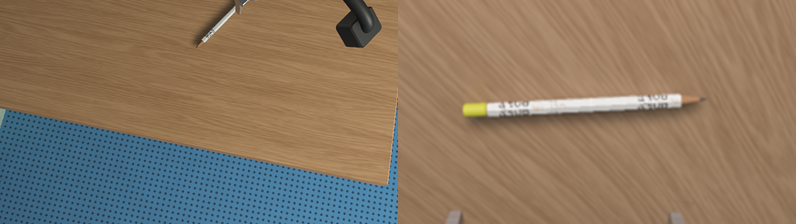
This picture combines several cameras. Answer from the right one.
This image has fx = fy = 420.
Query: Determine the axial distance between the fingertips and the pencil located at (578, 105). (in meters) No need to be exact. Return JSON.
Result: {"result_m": 0.09}
